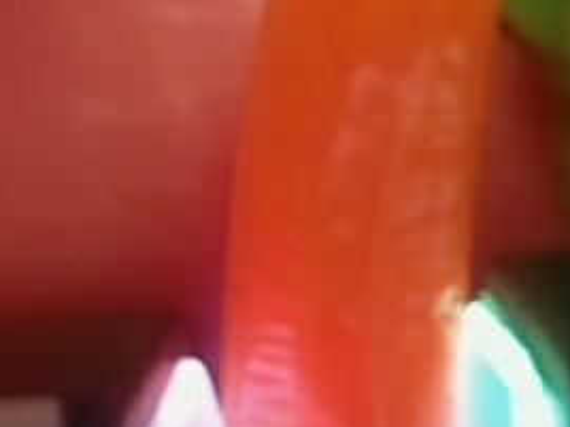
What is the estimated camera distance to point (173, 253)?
0.070 m

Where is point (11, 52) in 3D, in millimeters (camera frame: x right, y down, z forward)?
(-27, -16, 69)

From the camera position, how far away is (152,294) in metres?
0.070

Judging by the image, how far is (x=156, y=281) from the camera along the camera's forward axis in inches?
2.77

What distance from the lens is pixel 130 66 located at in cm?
6.9

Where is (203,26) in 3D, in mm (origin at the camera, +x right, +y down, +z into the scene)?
(-8, -18, 68)

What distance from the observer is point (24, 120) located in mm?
70

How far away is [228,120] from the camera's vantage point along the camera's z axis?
0.224 feet

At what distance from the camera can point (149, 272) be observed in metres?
0.070

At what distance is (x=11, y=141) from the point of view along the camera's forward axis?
0.230 ft

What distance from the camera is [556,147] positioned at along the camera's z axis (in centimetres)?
6.6
